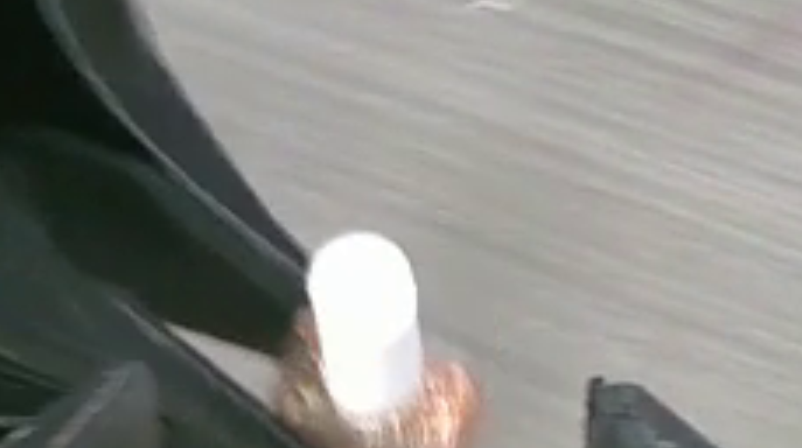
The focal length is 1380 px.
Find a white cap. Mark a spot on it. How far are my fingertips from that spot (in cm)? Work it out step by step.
Where the fingertips would meet: pixel (361, 412), depth: about 14.9 cm
White cap: pixel (362, 292), depth: about 19.9 cm
Forward = object depth - fingertip depth = 19.9 - 14.9 = 5.0 cm
Right of the fingertips: about -0.1 cm
Down from the fingertips: about -1.1 cm
Distance = sqrt(forward^2 + right^2 + down^2) = sqrt(5.0^2 + (-0.1)^2 + (-1.1)^2) = 5.1 cm
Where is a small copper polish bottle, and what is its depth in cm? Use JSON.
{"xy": [386, 407], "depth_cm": 22.6}
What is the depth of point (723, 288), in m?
0.508
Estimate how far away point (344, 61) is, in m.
0.582
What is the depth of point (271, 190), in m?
0.561
